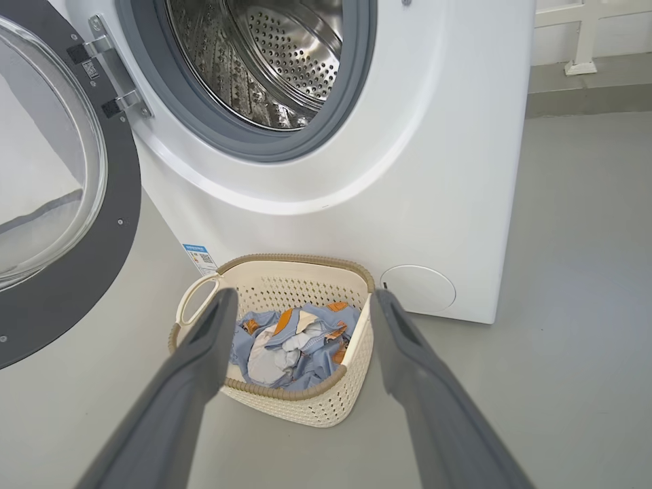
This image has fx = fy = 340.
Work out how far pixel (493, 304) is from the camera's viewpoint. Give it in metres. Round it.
About 0.47 metres from the camera.
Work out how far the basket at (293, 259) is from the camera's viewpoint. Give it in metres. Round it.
About 0.56 metres from the camera.
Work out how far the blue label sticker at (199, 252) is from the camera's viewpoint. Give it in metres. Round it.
About 0.68 metres from the camera.
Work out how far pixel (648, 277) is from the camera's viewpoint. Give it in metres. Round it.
About 0.53 metres from the camera.
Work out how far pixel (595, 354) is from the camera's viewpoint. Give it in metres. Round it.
About 0.46 metres from the camera.
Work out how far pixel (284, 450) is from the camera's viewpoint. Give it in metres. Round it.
About 0.45 metres from the camera.
